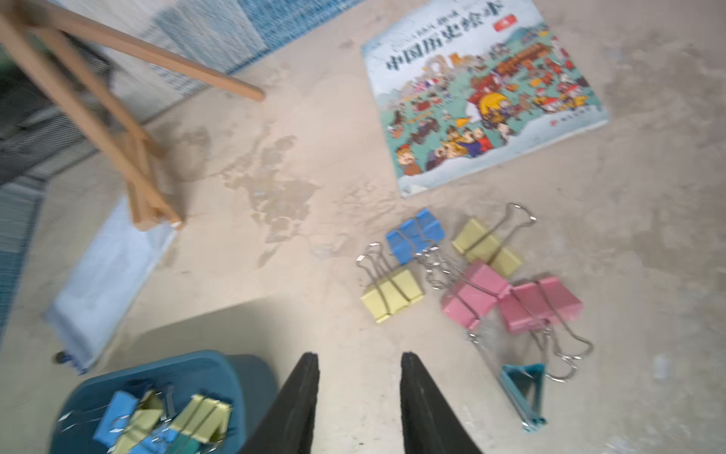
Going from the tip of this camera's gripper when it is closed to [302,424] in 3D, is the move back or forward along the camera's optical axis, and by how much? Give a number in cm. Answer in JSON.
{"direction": "back", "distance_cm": 2.2}

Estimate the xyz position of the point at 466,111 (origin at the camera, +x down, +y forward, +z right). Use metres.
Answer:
(-0.115, 0.278, 0.117)

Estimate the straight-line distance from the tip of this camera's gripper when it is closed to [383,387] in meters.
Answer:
0.16

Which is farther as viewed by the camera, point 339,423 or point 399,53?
point 399,53

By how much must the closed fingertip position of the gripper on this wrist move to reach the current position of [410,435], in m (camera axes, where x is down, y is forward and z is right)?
(0.010, -0.016, 0.016)

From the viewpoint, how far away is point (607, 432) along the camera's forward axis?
17.8cm

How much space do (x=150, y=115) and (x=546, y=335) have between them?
713 millimetres

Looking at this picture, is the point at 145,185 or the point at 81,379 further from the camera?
the point at 81,379

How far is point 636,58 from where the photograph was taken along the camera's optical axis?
0.24 meters

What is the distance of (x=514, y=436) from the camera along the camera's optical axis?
0.19m

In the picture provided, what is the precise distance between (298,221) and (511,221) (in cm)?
23.1

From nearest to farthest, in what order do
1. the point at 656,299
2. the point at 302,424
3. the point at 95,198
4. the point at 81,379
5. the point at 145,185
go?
the point at 302,424 < the point at 656,299 < the point at 145,185 < the point at 81,379 < the point at 95,198

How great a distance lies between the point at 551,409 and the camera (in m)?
0.19

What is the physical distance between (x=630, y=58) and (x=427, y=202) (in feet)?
0.75

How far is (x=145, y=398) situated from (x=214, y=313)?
0.11m

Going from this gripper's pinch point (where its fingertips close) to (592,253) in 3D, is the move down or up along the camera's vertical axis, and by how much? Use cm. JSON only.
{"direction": "up", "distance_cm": 2.9}

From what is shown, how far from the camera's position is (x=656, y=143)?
217mm

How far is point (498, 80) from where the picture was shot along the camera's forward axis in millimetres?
274

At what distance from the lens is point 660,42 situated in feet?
0.79

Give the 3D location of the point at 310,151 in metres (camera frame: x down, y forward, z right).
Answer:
(-0.092, 0.345, -0.065)

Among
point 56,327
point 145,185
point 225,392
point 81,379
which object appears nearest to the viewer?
point 225,392

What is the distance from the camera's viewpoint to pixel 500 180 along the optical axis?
0.25 meters

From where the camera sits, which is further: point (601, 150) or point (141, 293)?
point (141, 293)

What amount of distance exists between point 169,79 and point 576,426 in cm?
70.4

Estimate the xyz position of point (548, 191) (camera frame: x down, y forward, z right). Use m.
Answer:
(-0.028, 0.234, 0.175)

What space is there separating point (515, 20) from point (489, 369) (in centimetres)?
34.2

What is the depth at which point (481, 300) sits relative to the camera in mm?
209
